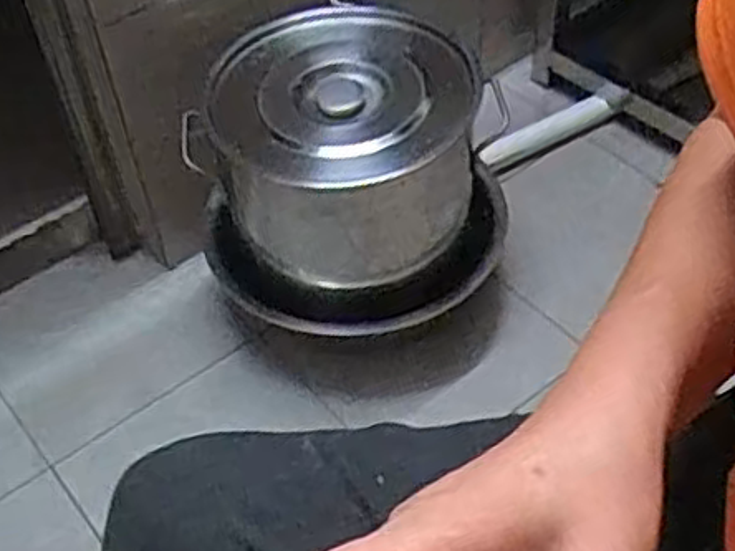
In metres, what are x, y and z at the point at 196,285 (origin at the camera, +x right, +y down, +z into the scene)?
(-0.244, 0.014, 1.379)

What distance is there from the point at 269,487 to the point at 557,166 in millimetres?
1073

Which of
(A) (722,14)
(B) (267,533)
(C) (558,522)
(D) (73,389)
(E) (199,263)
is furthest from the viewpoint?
(E) (199,263)

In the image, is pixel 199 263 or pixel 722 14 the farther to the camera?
pixel 199 263

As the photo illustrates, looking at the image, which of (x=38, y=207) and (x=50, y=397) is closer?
(x=50, y=397)

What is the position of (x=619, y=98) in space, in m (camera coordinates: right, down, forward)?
(0.409, -0.287, 1.575)

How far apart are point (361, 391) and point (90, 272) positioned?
0.50m

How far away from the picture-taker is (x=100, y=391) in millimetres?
1262

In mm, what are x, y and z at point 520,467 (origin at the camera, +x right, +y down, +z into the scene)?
(45, 56, 282)

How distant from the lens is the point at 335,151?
1.05 meters

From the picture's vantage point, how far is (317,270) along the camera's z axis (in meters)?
1.23

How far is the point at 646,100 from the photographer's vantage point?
157.6 cm

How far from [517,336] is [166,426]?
0.47 metres

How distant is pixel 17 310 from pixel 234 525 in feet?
3.33

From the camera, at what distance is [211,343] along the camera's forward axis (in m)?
1.30

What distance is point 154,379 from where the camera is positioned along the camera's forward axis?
1269mm

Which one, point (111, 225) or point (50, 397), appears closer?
point (50, 397)

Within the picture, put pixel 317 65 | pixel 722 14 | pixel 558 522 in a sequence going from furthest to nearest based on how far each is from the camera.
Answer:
pixel 317 65, pixel 722 14, pixel 558 522

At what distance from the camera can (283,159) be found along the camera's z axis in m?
1.04

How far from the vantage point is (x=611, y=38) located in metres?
1.71

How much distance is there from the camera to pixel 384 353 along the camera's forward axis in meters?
1.20

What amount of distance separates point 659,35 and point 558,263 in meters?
0.66

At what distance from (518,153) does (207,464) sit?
1060 millimetres
